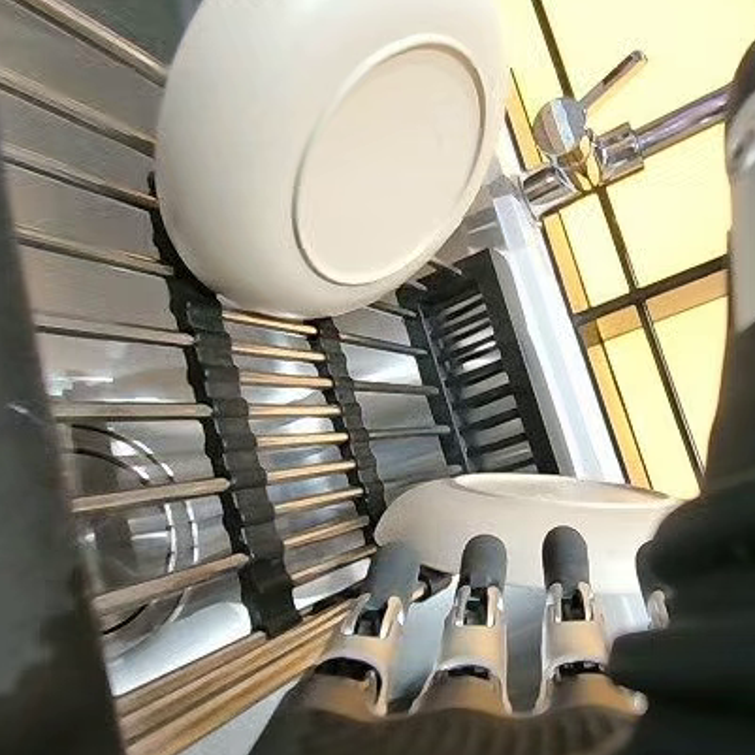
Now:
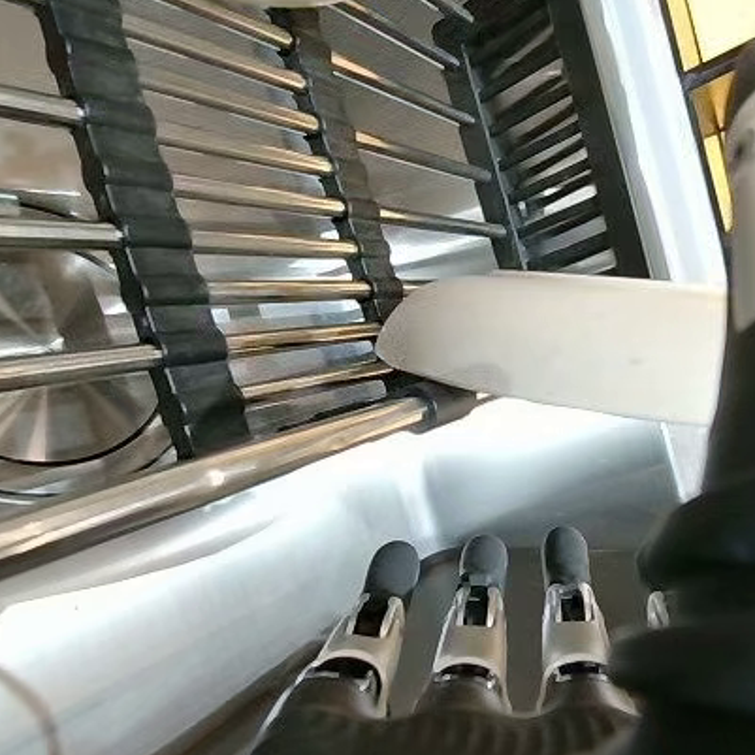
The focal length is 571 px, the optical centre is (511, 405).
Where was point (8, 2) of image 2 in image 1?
[172, 349]
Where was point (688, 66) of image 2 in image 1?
[577, 311]
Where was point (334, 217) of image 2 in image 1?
[340, 444]
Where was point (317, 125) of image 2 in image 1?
[331, 383]
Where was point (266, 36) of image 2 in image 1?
[301, 331]
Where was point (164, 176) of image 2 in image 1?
[252, 441]
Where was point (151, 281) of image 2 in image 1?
[246, 510]
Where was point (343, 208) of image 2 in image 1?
[347, 437]
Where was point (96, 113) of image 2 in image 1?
[219, 410]
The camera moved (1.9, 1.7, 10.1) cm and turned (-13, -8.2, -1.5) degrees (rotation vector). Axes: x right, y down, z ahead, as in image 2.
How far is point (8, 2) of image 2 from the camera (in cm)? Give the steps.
In image 1: (172, 349)
Lens distortion: small
Without the rotation = (172, 349) rotated by (13, 8.2, 1.5) degrees = (265, 214)
Parallax in x = 265 − 8 = 257 px
Pixels from centre = 265 − 511 = -246 px
Depth = (focal length × move right − pixels from centre × move ahead) ÷ parallax = (571 × 1.9 − (-246) × 10.1) ÷ 257 = (1084.9 − (-2484.6)) ÷ 257 = 3569.5 ÷ 257 = 13.9 cm
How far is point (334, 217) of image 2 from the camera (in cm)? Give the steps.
In image 1: (340, 444)
Lens distortion: small
Without the rotation = (340, 444) rotated by (13, 8.2, 1.5) degrees = (426, 311)
Parallax in y = 311 − 217 = 94 px
Pixels from centre = 311 − 405 = -94 px
Depth = (focal length × move down − pixels from centre × move ahead) ÷ parallax = (571 × 1.7 − (-94) × 10.1) ÷ 94 = (970.7 − (-949.4)) ÷ 94 = 1920.1 ÷ 94 = 20.4 cm
